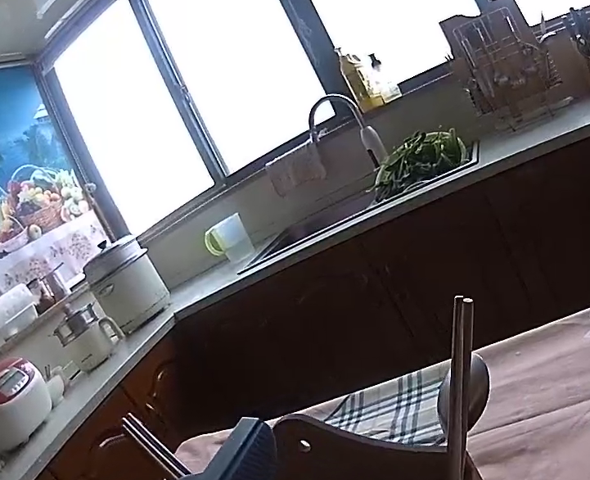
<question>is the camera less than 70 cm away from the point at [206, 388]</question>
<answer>No</answer>
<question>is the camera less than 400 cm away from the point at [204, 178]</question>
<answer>Yes</answer>
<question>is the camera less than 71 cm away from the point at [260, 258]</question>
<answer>No</answer>
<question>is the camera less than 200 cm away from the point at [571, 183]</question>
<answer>Yes</answer>
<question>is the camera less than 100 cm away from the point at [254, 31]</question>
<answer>No</answer>
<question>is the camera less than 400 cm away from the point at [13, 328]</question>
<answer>Yes</answer>
